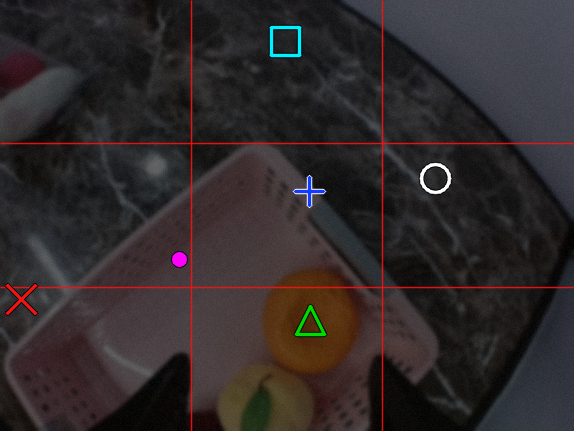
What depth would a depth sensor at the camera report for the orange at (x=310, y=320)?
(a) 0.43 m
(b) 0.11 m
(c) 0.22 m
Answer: c
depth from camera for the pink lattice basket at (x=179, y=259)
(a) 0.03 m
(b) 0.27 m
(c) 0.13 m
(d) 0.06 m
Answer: b
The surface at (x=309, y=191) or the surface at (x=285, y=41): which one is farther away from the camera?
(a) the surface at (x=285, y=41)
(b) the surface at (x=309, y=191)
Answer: a
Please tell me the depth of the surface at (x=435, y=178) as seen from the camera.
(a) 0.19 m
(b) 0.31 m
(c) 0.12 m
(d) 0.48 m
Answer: b
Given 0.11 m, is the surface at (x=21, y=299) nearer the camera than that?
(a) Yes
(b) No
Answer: b
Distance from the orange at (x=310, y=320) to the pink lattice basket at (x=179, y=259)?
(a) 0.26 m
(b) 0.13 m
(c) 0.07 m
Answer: b
